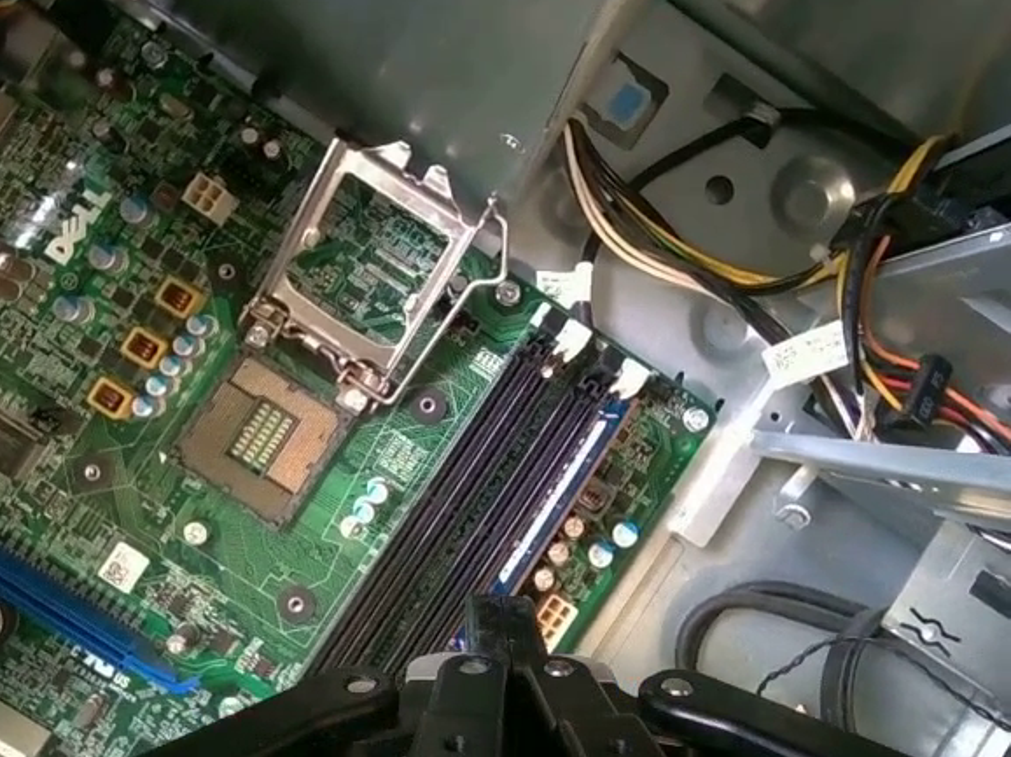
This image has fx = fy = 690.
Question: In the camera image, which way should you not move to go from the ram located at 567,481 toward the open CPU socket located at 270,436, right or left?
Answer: Right

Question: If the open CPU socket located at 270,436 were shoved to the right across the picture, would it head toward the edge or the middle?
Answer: The middle

